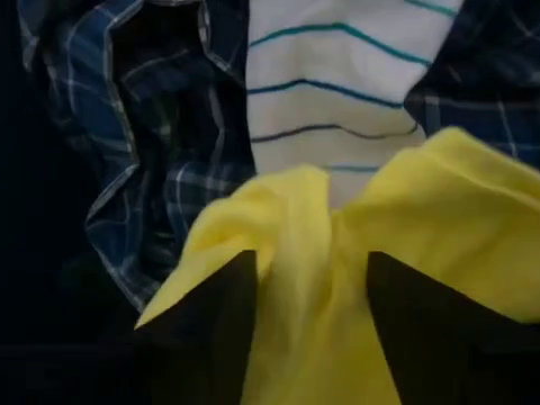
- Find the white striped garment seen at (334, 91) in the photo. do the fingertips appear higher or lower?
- lower
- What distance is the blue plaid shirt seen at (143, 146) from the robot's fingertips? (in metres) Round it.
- roughly 0.12 m
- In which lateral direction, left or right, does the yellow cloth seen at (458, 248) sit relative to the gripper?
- right
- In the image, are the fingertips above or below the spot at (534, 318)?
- above
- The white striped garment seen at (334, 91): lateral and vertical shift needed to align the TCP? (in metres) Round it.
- 0.01 m right; 0.05 m up
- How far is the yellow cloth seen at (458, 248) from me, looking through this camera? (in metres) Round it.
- roughly 0.11 m
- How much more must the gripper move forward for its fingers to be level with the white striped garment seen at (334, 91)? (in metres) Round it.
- roughly 0.05 m
